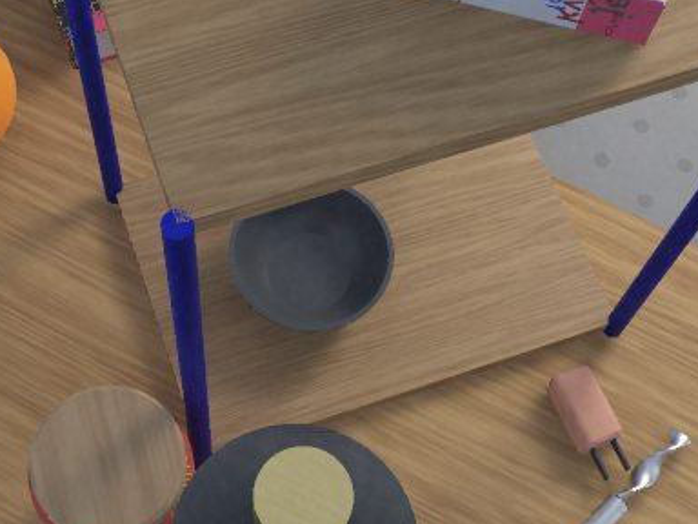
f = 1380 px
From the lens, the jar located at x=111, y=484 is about 59 cm away.
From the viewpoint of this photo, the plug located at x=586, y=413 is 74 cm away.
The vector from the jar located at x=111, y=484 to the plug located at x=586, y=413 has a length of 27 cm.
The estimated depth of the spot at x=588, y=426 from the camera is 73 cm.
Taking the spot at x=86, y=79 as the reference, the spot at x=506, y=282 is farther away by 12 cm.
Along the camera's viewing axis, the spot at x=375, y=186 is 79 cm out.
